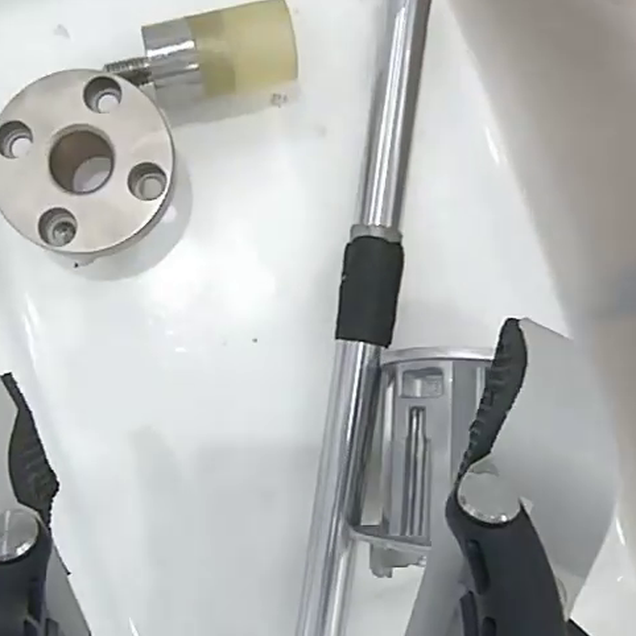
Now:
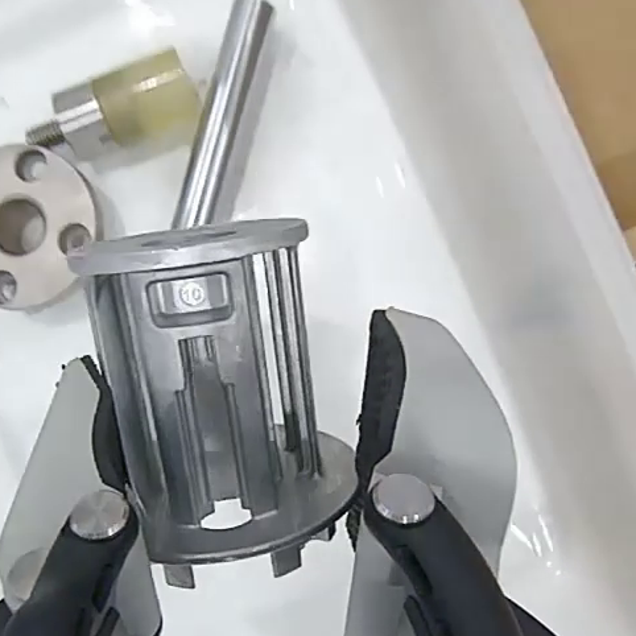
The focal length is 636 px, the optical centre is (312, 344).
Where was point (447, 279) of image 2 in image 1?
[532, 262]
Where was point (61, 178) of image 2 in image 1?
[136, 113]
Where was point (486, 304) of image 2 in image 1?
[571, 292]
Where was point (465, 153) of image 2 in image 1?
[563, 134]
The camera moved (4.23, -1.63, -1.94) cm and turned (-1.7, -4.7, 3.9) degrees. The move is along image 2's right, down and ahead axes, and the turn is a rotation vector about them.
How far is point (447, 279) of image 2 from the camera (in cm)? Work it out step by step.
Match in image 1: (532, 262)
Lens distortion: small
With the camera's turn undone = (532, 262) rotated by (1.7, 4.7, -3.9) degrees = (586, 223)
Parallax in x = 586 - 447 = 139 px
Pixels from centre = 586 - 312 = 274 px
Depth = (focal length * move right - pixels from centre * move ahead) / parallax = (636 * 4.23 - 274 * (-1.94)) / 139 = (2690.28 - (-531.56)) / 139 = 3221.84 / 139 = 23.2 cm
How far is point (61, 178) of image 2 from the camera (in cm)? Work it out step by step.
Match in image 1: (136, 113)
Lens distortion: small
With the camera's turn undone = (136, 113) rotated by (1.7, 4.7, -3.9) degrees = (174, 107)
Parallax in x = 174 - 61 = 113 px
Pixels from centre = 174 - 312 = -138 px
Depth = (focal length * move right - pixels from centre * move ahead) / parallax = (636 * 4.23 - (-138) * (-1.94)) / 113 = (2690.28 - 267.72) / 113 = 2422.56 / 113 = 21.4 cm
